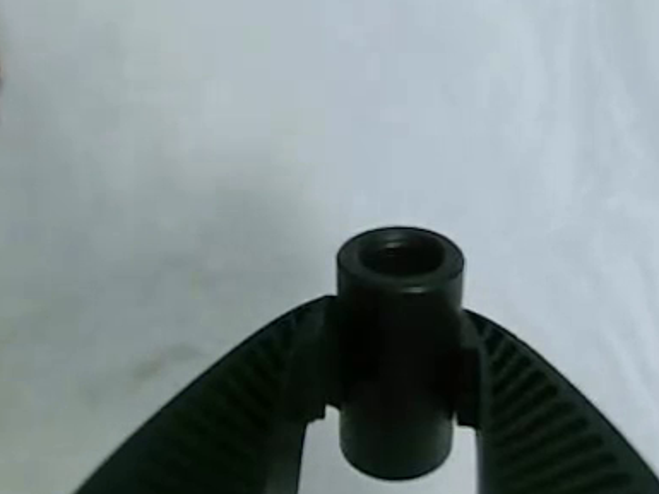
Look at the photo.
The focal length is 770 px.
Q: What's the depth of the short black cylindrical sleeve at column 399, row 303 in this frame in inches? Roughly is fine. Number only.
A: 5
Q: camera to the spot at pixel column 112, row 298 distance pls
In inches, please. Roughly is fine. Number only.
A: 8
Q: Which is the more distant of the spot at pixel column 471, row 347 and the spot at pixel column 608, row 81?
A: spot at pixel column 608, row 81
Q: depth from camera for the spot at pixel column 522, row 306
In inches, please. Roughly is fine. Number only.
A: 7
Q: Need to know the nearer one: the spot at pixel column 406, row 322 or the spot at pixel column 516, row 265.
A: spot at pixel column 406, row 322
